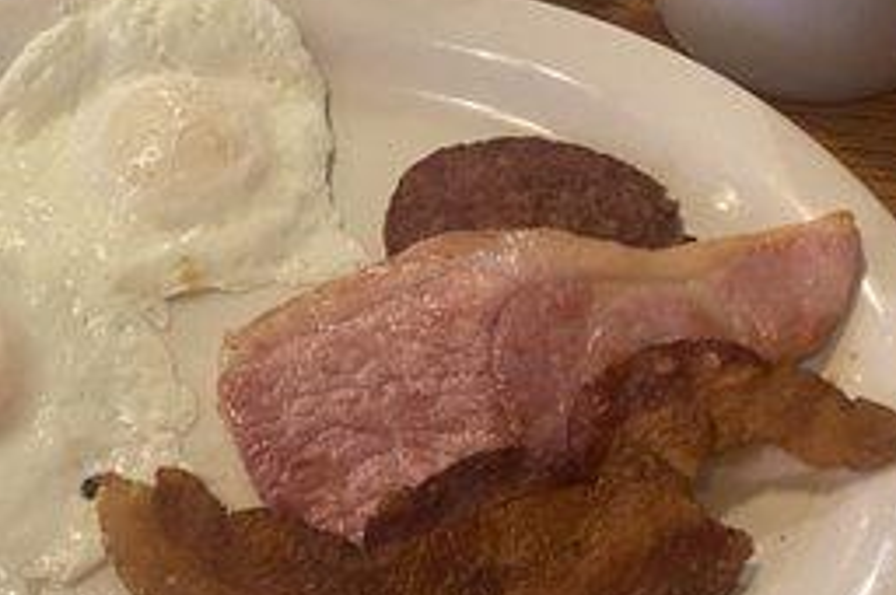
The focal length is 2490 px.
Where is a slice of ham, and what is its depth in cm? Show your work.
Position in the image: (498, 355)
Endpoints: (232, 425), (855, 250)
Size in pixels = sqrt((855 - 232)^2 + (425 - 250)^2) = 647 px
Physical size: about 13.2 cm
Distance from the camera = focal length * physical size / size in pixels = 2490 * 13.2 / 647 = 50.8 cm
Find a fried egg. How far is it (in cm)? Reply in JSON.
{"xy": [8, 330], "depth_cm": 53.0}
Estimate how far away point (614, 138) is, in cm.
55.8
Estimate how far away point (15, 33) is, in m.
0.581
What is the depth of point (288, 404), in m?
0.513
